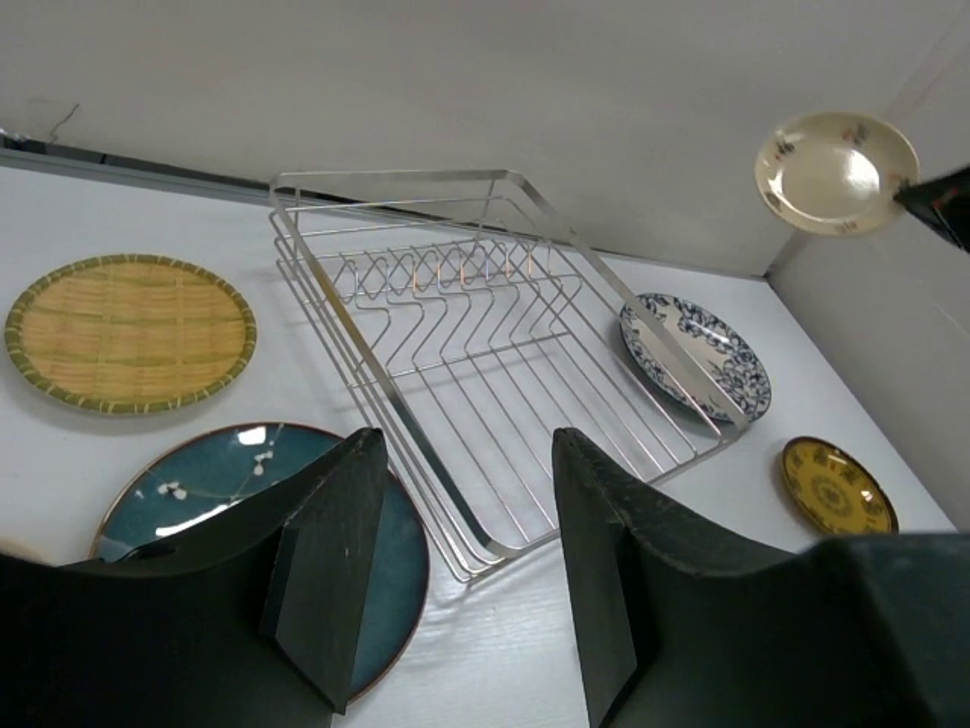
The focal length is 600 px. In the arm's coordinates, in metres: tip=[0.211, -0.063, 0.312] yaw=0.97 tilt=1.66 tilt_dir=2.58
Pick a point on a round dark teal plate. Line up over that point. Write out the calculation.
Round dark teal plate: at (223, 466)
Going straight down, the gripper lands: below the picture
Offset right in the picture ≈ -0.097 m
Offset up in the picture ≈ 0.165 m
Picture right, in the arm's axes = (cos(yaw), sin(yaw)) = (cos(0.97), sin(0.97)) = (0.565, 0.825)
Picture up, in the arm's axes = (-sin(yaw), cos(yaw)) = (-0.825, 0.565)
Move = offset right * picture right + offset up * picture up = -0.097 * (0.565, 0.825) + 0.165 * (-0.825, 0.565) = (-0.191, 0.013) m
New position = tip + move = (0.211, -0.063) + (-0.191, 0.013) = (0.020, -0.050) m
Length of the move = sqrt((-0.191)^2 + 0.013^2) = 0.191 m
Lined up to begin with (within 0.02 m)? 0.191 >= 0.02, so no
